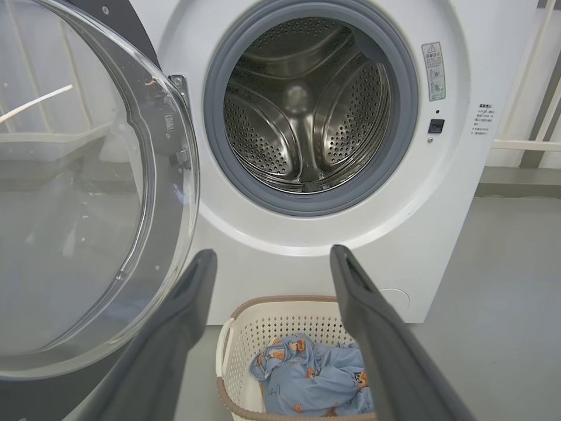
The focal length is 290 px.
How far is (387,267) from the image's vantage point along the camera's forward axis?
21.70 inches

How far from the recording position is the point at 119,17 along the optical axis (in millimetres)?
268

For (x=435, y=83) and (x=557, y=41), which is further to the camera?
(x=557, y=41)

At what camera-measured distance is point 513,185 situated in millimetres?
1282

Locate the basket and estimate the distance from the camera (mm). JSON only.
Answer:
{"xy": [270, 301], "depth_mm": 546}

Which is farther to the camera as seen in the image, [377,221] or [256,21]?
[377,221]

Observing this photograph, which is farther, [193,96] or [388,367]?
[193,96]

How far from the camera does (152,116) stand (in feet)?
0.990

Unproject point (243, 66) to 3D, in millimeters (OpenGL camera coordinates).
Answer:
(-77, 305, -603)

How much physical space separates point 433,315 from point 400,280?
0.201 m

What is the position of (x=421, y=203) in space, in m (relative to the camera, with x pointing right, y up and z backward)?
(0.237, 0.011, -0.484)

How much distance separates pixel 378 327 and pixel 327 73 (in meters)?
0.675

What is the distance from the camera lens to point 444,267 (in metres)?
0.553

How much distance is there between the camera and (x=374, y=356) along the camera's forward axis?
69 millimetres

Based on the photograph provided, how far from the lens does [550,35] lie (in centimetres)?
110.7

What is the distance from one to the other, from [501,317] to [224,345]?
652 mm

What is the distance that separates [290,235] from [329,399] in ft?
0.858

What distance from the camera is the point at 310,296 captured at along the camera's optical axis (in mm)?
551
